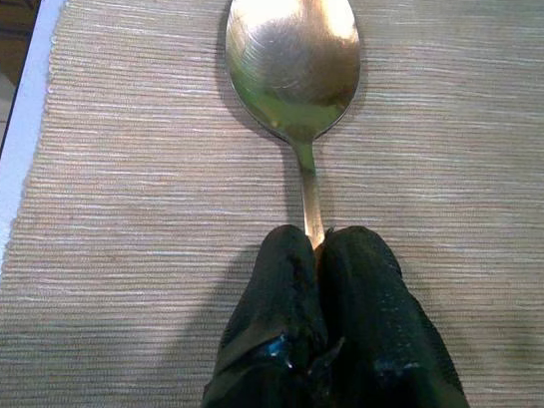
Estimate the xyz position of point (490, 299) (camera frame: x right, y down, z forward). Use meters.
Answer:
(0.056, 0.024, 0.099)

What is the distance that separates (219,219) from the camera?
4.15 inches

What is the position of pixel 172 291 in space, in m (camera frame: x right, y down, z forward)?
(-0.024, 0.021, 0.099)

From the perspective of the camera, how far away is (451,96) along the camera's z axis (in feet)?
0.403

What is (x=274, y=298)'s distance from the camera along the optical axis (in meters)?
0.073

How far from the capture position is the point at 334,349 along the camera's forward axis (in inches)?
2.69

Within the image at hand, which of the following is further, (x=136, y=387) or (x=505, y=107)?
(x=505, y=107)

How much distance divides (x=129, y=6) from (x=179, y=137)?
0.052 m

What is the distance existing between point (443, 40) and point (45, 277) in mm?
136

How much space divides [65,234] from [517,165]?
12.6cm

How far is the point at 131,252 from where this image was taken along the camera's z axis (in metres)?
0.102

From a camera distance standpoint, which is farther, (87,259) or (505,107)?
(505,107)

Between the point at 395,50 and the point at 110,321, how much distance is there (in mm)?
114

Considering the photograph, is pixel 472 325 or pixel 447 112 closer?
pixel 472 325

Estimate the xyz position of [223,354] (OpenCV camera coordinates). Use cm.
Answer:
(-0.8, 2.6, 6.9)

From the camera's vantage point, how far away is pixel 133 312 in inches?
3.80

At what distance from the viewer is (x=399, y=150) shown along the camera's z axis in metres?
0.115

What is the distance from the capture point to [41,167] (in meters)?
0.110

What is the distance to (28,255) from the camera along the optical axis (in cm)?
10.1

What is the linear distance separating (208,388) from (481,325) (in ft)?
0.230

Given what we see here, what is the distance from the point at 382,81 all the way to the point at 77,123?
90mm
